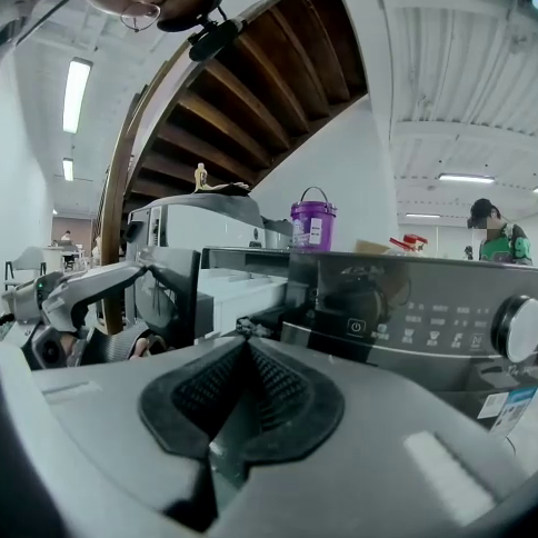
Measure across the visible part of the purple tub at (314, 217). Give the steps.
Real size ≈ 14.1 cm
Edge pixels: (292, 218), (334, 218)
Size in the image = 334 - 292 = 42 px
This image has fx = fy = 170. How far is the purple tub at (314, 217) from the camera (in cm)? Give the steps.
Depth = focal length * real size / size in the image = 170 * 14.1 / 42 = 57.1 cm
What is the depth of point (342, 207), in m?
1.421
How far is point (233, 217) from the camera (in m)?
0.612
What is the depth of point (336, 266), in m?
0.167
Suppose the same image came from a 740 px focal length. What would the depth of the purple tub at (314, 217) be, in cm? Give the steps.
Depth = focal length * real size / size in the image = 740 * 14.1 / 42 = 248.4 cm
